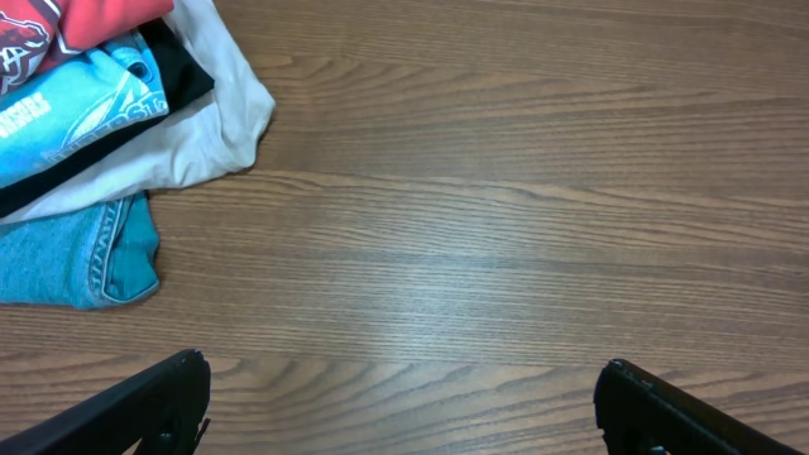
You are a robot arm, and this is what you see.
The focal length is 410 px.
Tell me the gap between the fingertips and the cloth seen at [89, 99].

27.7 centimeters

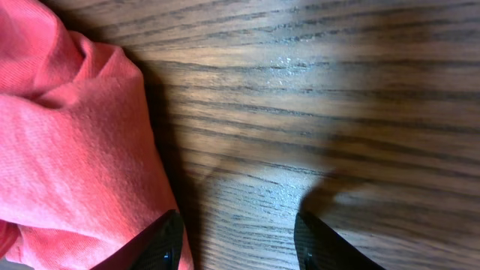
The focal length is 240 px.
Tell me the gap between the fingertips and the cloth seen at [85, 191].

5.9 centimeters

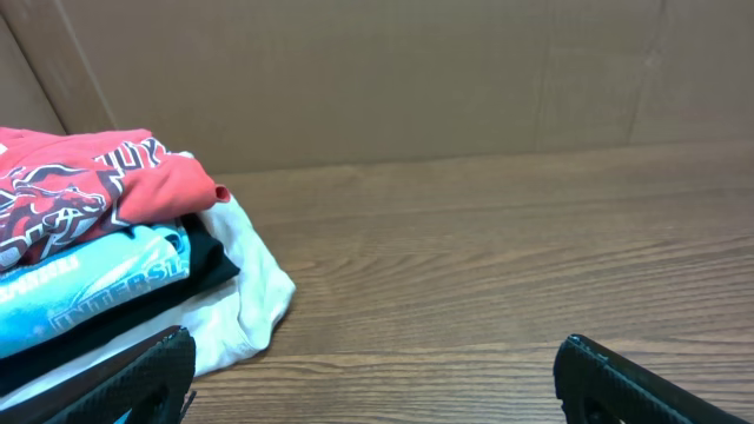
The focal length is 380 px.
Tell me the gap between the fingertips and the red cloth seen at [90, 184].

25.9 centimeters

